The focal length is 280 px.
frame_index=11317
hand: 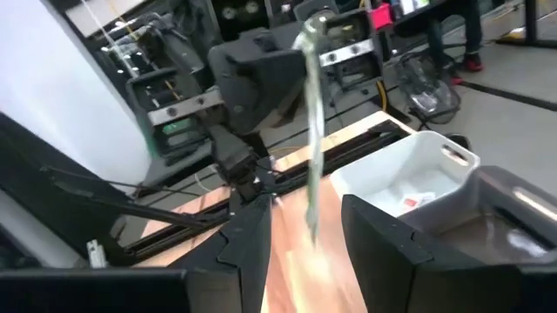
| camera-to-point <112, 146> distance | 316.3 cm |
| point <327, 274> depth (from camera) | 43.1 cm |
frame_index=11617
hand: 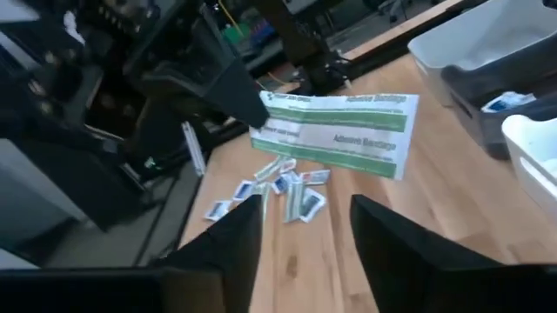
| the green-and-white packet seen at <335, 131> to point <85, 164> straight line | 306.3 cm |
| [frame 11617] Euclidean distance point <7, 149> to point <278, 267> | 374.4 cm |
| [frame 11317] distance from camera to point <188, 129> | 20.2 cm |
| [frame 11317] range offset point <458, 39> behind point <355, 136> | 213.6 cm |
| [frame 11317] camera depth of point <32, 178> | 54.7 cm |
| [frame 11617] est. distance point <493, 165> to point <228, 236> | 38.4 cm |
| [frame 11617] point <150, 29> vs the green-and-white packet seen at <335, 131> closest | the green-and-white packet seen at <335, 131> |
